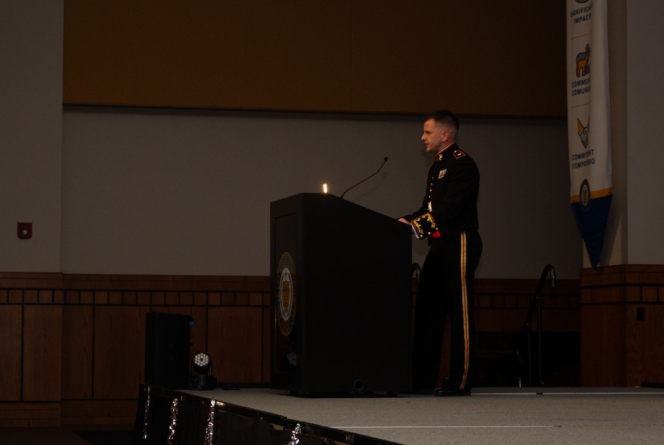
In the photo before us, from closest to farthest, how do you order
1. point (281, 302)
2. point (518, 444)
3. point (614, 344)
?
1. point (518, 444)
2. point (281, 302)
3. point (614, 344)

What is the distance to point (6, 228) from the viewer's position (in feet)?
40.6

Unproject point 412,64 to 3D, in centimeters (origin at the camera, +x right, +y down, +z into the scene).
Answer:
(58, -114, 1350)

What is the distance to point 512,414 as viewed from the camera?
17.7 ft

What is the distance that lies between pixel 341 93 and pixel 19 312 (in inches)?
111

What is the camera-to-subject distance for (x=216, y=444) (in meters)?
5.62

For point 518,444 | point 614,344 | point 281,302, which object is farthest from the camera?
point 614,344

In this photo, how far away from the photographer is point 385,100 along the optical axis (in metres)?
13.4

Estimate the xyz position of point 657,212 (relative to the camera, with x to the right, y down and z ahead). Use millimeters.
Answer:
(1881, -58, 10773)

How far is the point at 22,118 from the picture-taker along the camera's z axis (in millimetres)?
12570

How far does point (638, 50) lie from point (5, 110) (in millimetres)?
4323

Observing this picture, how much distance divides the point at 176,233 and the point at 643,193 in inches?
146

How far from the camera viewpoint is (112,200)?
13.0m

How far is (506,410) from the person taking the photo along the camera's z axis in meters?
5.69

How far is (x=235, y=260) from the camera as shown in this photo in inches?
520

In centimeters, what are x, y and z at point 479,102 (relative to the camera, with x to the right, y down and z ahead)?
(107, -87, 1354)

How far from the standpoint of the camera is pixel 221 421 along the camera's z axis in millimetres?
5605

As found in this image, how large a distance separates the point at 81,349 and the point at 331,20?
9.66 ft

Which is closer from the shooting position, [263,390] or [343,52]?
[263,390]

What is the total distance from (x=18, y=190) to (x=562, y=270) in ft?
13.2

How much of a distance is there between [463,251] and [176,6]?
5768 mm

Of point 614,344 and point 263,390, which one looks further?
point 614,344

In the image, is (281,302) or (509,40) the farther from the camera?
(509,40)
